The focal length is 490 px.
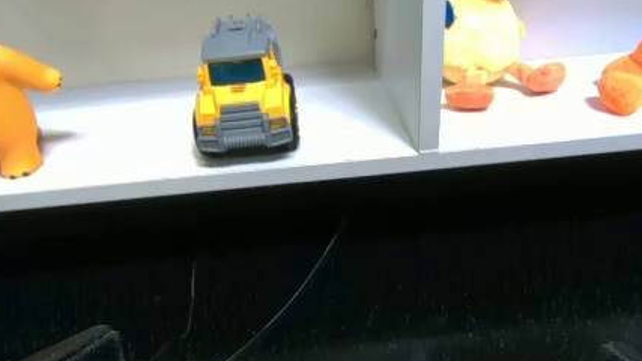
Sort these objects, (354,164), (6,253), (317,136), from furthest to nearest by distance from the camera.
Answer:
1. (6,253)
2. (317,136)
3. (354,164)

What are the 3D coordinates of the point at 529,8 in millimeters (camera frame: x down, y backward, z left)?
(-150, -432, -184)

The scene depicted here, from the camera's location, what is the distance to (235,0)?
443 mm

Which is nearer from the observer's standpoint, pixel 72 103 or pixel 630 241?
pixel 630 241

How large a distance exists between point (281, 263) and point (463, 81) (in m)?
0.189

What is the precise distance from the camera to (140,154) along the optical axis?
328mm

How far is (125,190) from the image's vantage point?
0.297 metres

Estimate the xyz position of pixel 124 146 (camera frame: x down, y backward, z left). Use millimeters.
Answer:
(-23, -340, 135)

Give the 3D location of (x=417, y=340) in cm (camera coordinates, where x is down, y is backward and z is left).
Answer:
(9.7, -28.8, -5.9)

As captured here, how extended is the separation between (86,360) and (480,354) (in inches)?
9.57

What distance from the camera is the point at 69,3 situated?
1.434 ft

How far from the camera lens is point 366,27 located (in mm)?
457

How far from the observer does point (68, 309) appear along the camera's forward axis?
0.336 metres

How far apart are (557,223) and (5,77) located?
395mm

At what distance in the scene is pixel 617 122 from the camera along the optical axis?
0.306 m

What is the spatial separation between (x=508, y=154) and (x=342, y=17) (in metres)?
0.225

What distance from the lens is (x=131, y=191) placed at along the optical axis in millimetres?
298

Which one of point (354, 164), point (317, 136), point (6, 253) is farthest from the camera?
point (6, 253)

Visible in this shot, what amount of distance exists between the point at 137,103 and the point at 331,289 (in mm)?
230

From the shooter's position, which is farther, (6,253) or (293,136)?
(6,253)

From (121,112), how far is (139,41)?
91 millimetres

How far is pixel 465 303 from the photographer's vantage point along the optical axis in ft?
1.025
